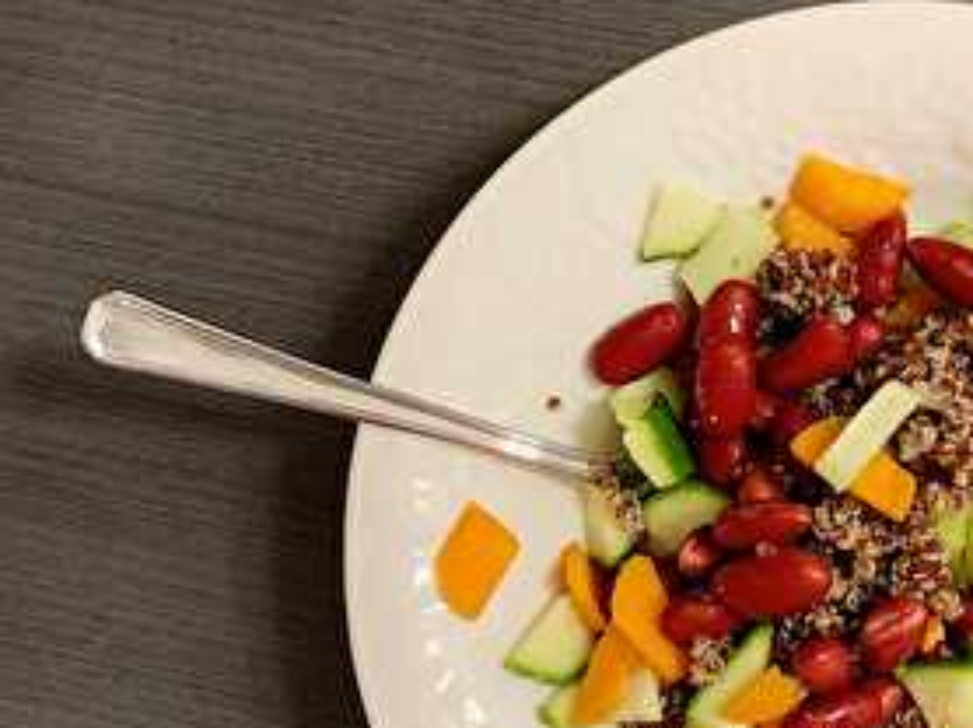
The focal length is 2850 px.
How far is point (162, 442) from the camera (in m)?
0.554
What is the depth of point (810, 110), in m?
0.515
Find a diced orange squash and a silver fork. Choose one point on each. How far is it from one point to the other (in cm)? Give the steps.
Diced orange squash: at (645, 617), depth ≈ 51.4 cm
Silver fork: at (299, 383), depth ≈ 51.0 cm
Difference in the image plane ≈ 7.5 cm
Depth difference = 51.4 − 51.0 = 0.4 cm
Straight-line distance = √(difference in the image plane² + depth difference²) = √(7.5² + 0.4²) = 7.5 cm
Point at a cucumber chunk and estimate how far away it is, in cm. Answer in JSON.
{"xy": [960, 708], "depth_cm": 50.0}
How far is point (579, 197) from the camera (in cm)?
51.4
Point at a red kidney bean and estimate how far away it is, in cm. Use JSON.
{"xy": [841, 715], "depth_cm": 50.1}
